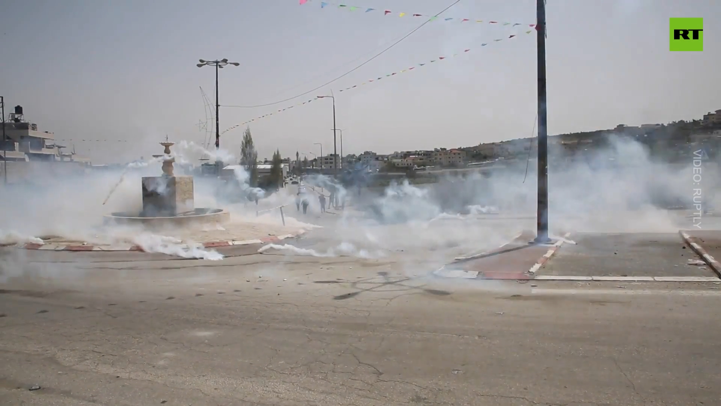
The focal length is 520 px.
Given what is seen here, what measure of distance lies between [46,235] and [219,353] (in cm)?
1370

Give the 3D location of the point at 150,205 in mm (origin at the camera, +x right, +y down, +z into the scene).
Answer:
(-7254, 97, 17859)

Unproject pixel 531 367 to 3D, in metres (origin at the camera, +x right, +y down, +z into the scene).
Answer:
(1.51, 1.46, 4.59)

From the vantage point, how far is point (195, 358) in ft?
16.5

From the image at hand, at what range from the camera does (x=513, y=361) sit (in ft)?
15.5

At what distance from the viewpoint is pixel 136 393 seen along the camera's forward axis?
4.21 metres

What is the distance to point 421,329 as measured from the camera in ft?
19.1

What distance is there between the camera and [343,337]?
5594mm

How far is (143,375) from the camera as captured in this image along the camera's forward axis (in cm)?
459

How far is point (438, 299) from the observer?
7469 mm

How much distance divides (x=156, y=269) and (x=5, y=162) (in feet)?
118

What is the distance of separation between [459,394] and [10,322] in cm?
562

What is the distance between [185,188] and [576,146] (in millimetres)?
22616

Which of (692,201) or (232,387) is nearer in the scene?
(232,387)

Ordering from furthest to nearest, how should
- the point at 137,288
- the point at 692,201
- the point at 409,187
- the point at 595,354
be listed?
the point at 409,187 > the point at 692,201 > the point at 137,288 > the point at 595,354

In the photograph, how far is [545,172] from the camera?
12836mm

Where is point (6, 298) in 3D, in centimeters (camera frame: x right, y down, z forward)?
(-528, 142, 773)

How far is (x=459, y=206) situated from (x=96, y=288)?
23.4m

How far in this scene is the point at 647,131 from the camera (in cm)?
2819

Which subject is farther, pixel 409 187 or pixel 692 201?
pixel 409 187

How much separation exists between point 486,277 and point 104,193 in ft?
60.2

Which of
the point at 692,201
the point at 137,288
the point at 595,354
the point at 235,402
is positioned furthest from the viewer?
the point at 692,201

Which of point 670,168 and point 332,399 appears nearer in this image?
point 332,399
